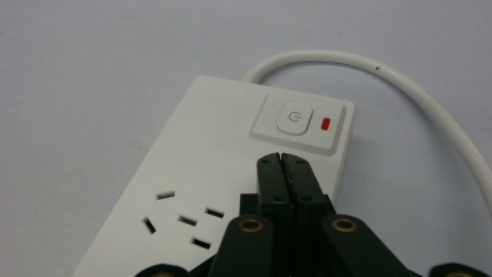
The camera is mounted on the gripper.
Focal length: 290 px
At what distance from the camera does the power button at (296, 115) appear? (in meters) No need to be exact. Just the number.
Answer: 0.13
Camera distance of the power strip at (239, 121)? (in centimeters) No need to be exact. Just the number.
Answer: 14
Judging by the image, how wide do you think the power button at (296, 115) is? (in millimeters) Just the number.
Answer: 13
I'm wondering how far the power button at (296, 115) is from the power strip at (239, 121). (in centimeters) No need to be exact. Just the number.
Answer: 3
